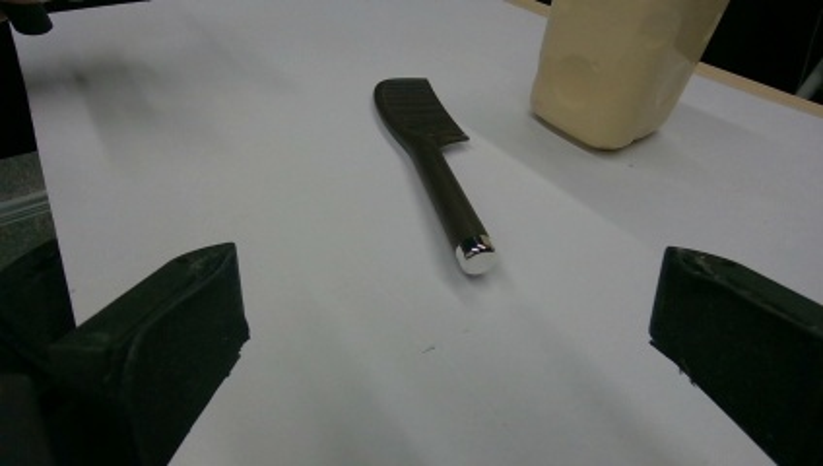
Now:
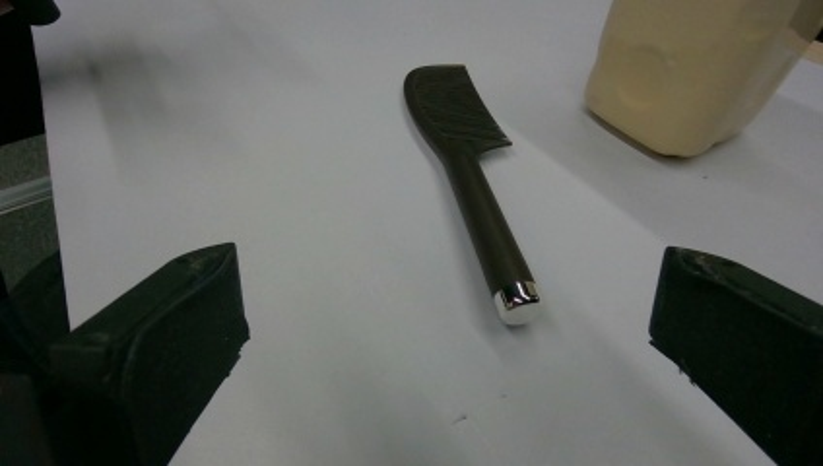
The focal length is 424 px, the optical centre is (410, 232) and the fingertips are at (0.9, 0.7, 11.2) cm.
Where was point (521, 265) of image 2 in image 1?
[477, 223]
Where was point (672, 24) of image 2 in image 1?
[593, 37]
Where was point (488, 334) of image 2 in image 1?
[451, 284]
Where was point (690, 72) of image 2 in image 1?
[609, 76]
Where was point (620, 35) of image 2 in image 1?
[555, 49]
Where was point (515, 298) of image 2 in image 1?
[472, 248]
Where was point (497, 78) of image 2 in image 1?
[457, 90]
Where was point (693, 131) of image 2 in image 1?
[617, 125]
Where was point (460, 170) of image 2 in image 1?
[424, 156]
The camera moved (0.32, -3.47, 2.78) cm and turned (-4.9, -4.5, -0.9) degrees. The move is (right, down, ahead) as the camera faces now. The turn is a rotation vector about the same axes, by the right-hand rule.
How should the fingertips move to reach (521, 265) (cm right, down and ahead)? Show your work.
In image 1: (477, 223)
Lens distortion: small
With the camera's turn undone = (477, 223) rotated by (4.9, 4.5, 0.9) degrees = (513, 187)
Shift in y = 187 − 265 = -78 px
Pixels from centre = 187 − 232 = -45 px
Depth = (focal length × move down − pixels from centre × move ahead) ÷ shift = (424 × (-3.47) − (-45) × 2.78) ÷ (-78) = (-1471.28 − (-125.1)) ÷ (-78) = -1346.18 ÷ (-78) = 17.3 cm
Right of the camera = (x − centre x) × depth ÷ focal length = (521 − 410) × 17.3 ÷ 424 = 4.5 cm
Down from the camera = (y − centre y) × depth ÷ focal length = (265 − 232) × 17.3 ÷ 424 = 1.3 cm
Offset = (right, down, depth) − fingertips = (4.5, 1.3, 17.3) − (0.9, 0.7, 11.2) = (3.6, 0.6, 6.1) cm
If I closed now, would that point be between the fingertips? no
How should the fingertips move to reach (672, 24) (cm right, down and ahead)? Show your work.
In image 1: (593, 37)
Lens distortion: small
With the camera's turn undone = (593, 37) rotated by (4.9, 4.5, 0.9) degrees = (647, -14)
Shift in y = -14 − 24 = -38 px
Pixels from centre = -14 − 232 = -246 px
Depth = (focal length × move down − pixels from centre × move ahead) ÷ shift = (424 × (-3.47) − (-246) × 2.78) ÷ (-38) = (-1471.28 − (-683.88)) ÷ (-38) = -787.4 ÷ (-38) = 20.7 cm
Right of the camera ≈ 12.9 cm
Down from the camera ≈ -10.3 cm
Offset = (right, down, depth) − fingertips = (12.9, -10.3, 20.7) − (0.9, 0.7, 11.2) = (12.0, -11.0, 9.5) cm
If I closed now, would that point be between the fingertips? no
